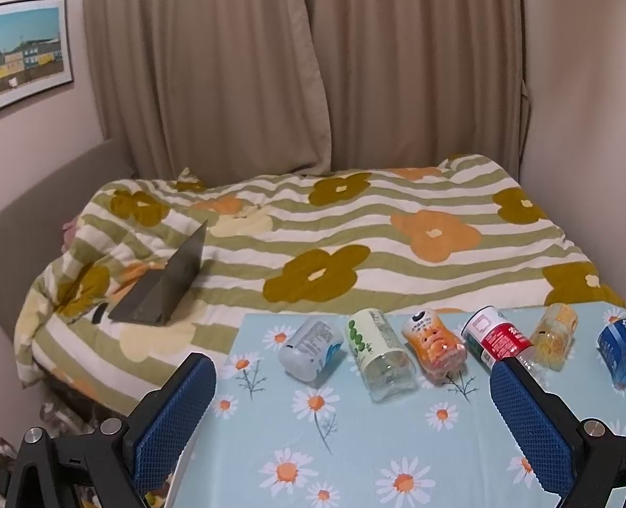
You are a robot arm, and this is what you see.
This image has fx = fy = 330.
Between the flowered striped quilt at x=357, y=236 and the open laptop at x=166, y=284, which is further from where the shot was taken?
=> the flowered striped quilt
Does the point at x=504, y=111 fall at a range of less than 2000 millimeters from the camera? Return a boolean.
=> true
Which of the two, the daisy-print table at x=357, y=470 or the point at x=202, y=94, is further from the camera?
=> the point at x=202, y=94
Are the camera and the point at x=298, y=233 separated by more than 730 millimeters? Return a boolean.
=> true
i need the depth for the point at x=152, y=315
=> 859 millimeters
In this photo, does the point at x=259, y=326 lie less than 200 millimeters from the point the shot was taken from? Return a boolean.
=> false
